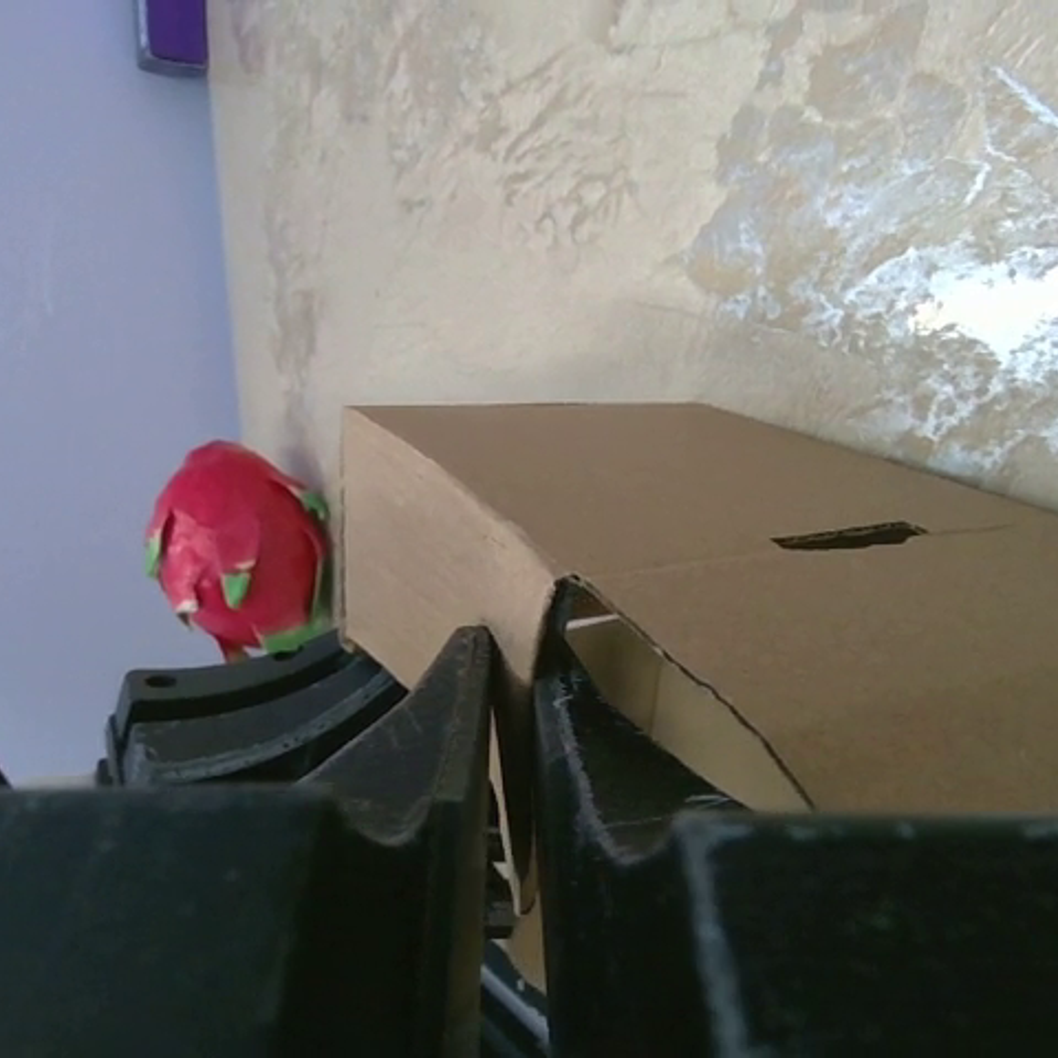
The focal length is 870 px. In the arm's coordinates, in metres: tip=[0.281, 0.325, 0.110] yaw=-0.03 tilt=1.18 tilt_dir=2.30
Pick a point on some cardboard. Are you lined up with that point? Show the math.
Cardboard: pixel (999, 660)
Spot straight below the gripper: (877, 591)
Gap right in the picture ≈ 0.064 m
Gap up in the picture ≈ 0.008 m (as if seen from straight overhead; perspective puts the point's pixel below the landing spot)
Picture right, in the arm's axes = (cos(yaw), sin(yaw)) = (cos(-0.03), sin(-0.03)) = (1.000, -0.030)
Picture up, in the arm's axes = (-sin(yaw), cos(yaw)) = (0.030, 1.000)
Move = gap right · picture right + gap up · picture up = 0.064 · (1.000, -0.030) + 0.008 · (0.030, 1.000) = (0.064, 0.006) m
New position = tip + move = (0.281, 0.325) + (0.064, 0.006) = (0.345, 0.331) m
Distance to move = √(0.064² + 0.006²) = 0.064 m
Lined up (within 0.02 m)? 0.064 ≥ 0.02, so no
